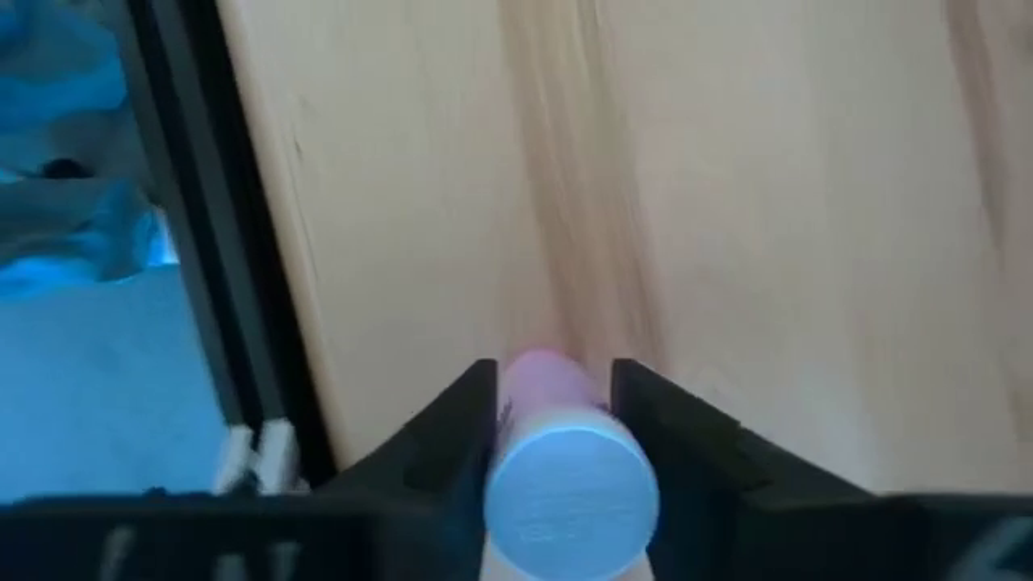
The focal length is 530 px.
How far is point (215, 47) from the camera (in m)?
0.142
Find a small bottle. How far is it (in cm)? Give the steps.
Pixel: (568, 468)
Edges: (491, 464), (651, 464)
Span in the image = 651 − 491 = 160 px
Actual span ≈ 2.2 cm
Depth = focal length × actual span / span in the image = 530 × 2.2 / 160 = 7.3 cm
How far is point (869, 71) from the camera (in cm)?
12.2
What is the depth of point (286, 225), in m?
0.146
